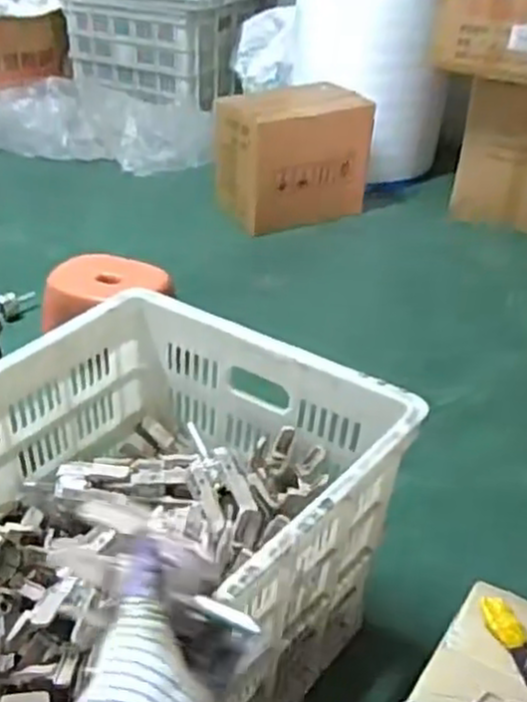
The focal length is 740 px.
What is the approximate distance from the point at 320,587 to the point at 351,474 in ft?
0.58

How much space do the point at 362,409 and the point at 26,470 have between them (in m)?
0.47

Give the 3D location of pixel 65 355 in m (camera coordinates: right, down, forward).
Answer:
(-0.273, 0.012, 1.018)

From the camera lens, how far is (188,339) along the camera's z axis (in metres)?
1.08

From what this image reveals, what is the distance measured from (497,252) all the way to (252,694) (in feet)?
5.75

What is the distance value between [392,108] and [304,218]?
0.61 meters

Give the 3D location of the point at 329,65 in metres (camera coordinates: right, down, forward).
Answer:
(0.196, -0.897, 2.792)

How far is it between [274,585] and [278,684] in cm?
22.4

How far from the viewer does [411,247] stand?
2463 millimetres

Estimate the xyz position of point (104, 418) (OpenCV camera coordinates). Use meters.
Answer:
(-0.248, 0.109, 1.136)

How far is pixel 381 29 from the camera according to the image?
8.719ft

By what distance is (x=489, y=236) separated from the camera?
236.4 cm

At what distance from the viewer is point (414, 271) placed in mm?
2438

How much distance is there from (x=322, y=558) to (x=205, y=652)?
1.147 ft

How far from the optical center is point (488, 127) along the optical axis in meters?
2.26

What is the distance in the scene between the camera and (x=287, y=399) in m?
1.01

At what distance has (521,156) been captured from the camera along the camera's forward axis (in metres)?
2.26

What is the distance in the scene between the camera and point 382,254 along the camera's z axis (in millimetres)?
2517
